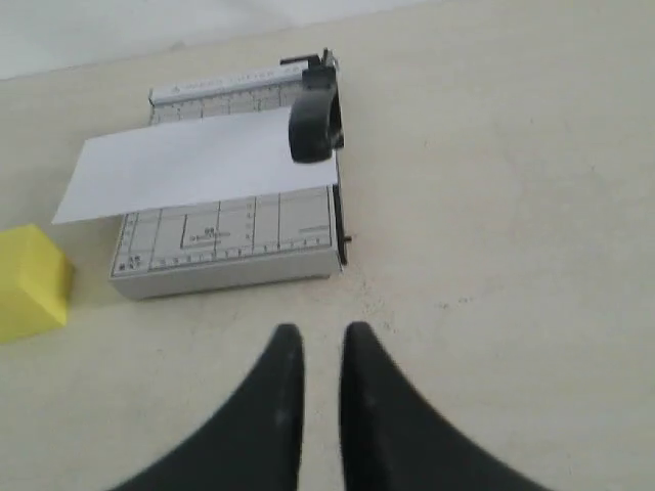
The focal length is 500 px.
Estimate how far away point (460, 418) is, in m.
0.314
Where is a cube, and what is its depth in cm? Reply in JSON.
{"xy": [35, 270], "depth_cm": 38.5}
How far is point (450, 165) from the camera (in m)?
0.441
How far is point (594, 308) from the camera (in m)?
0.342
